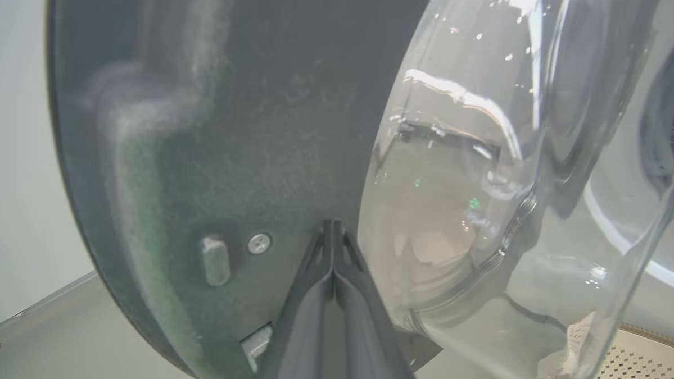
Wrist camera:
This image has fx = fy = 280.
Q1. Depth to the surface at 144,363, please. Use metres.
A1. 0.487

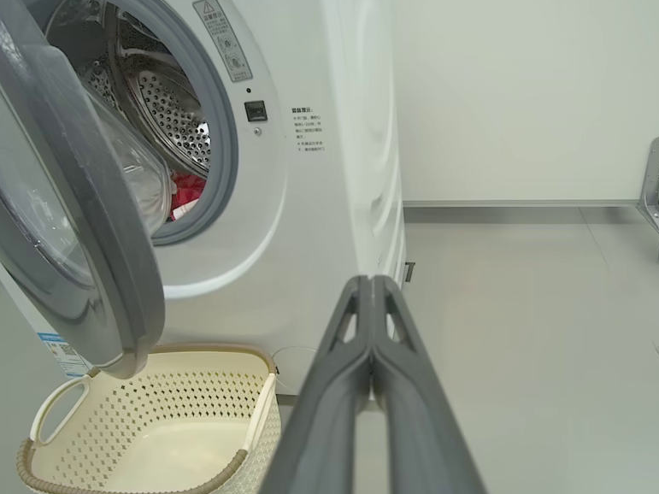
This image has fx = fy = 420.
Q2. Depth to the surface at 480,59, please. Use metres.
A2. 0.835

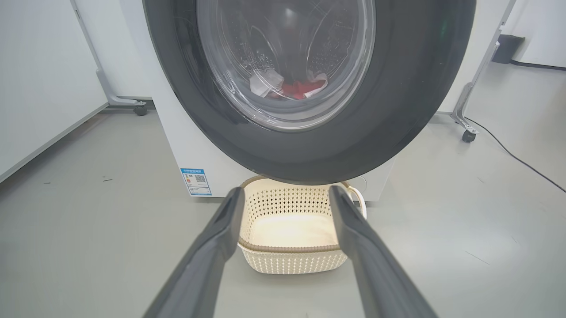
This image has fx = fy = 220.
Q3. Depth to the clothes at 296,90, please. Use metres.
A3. 0.465

